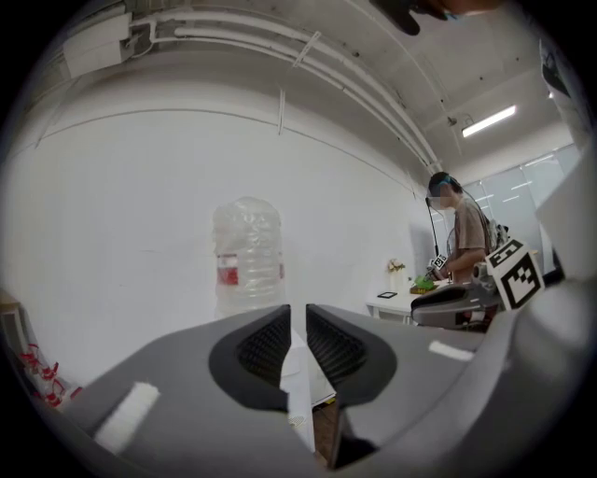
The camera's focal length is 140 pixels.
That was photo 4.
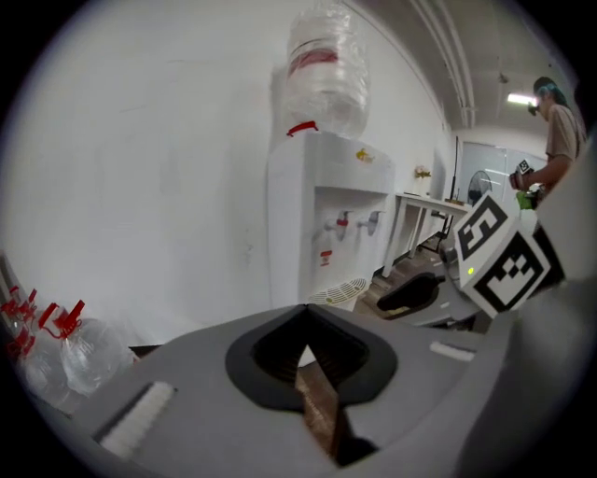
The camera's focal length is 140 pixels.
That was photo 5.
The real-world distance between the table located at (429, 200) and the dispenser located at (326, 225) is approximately 90.9 cm.
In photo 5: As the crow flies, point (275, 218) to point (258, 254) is 19.7 cm.
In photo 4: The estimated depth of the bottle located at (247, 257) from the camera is 41.5 cm.
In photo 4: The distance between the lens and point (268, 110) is 88.6 cm.
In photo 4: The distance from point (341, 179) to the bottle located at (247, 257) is 99.5 cm.
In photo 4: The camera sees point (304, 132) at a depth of 101.1 cm.
